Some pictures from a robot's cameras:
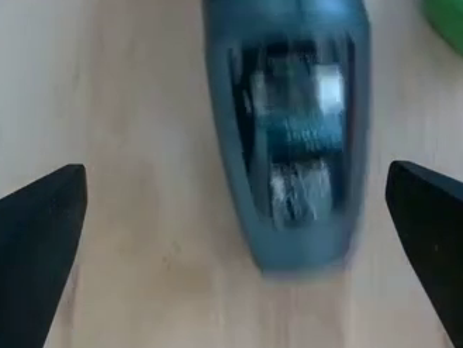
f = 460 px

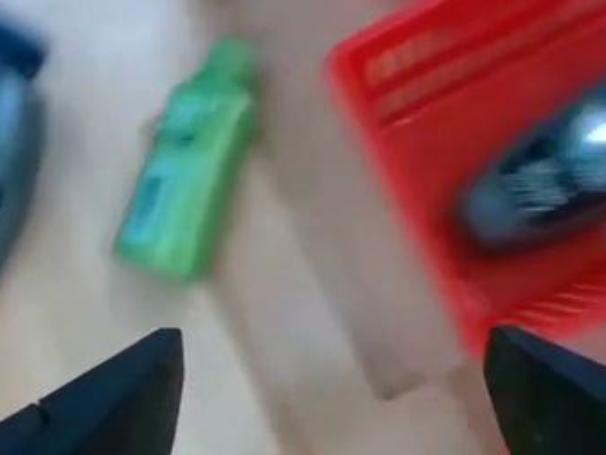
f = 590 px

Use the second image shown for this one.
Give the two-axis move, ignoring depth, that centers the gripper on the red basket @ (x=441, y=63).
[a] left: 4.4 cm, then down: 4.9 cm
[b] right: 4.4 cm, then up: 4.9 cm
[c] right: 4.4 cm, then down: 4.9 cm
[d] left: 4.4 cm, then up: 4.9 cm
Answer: [b] right: 4.4 cm, then up: 4.9 cm
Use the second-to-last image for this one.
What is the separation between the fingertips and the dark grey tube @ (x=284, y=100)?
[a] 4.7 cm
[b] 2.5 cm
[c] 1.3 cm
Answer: [b] 2.5 cm
